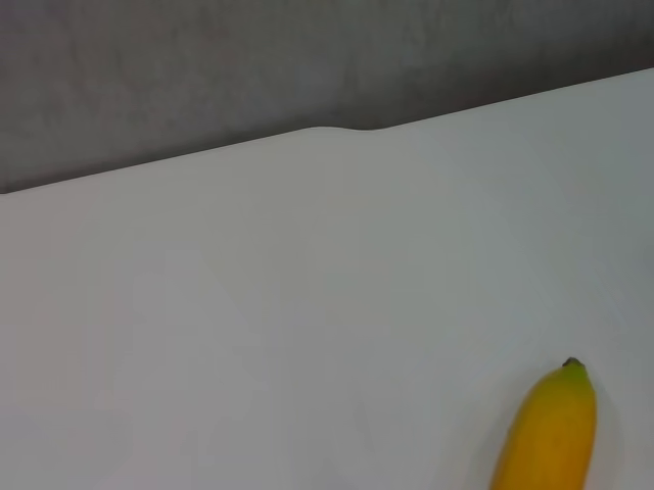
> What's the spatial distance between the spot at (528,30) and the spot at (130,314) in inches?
14.8 inches
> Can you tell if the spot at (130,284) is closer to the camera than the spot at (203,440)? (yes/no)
no
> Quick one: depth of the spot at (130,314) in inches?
16.0 inches
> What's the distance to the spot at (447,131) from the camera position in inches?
19.5 inches
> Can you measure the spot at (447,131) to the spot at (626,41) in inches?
7.0 inches
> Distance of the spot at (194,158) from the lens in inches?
20.6 inches
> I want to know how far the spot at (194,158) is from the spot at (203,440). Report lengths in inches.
10.4 inches
